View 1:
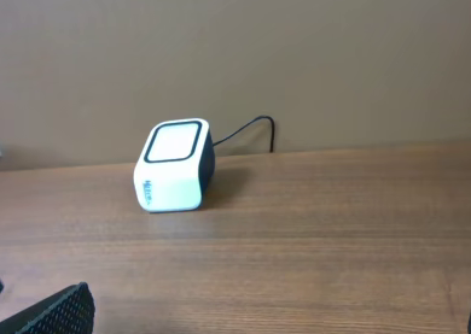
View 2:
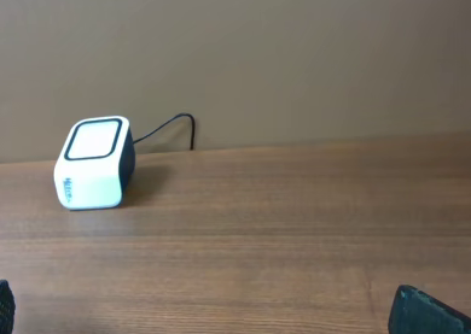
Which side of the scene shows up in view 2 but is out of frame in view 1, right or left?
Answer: Right.
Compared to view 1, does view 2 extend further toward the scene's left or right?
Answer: Right.
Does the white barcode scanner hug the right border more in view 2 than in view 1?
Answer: No.
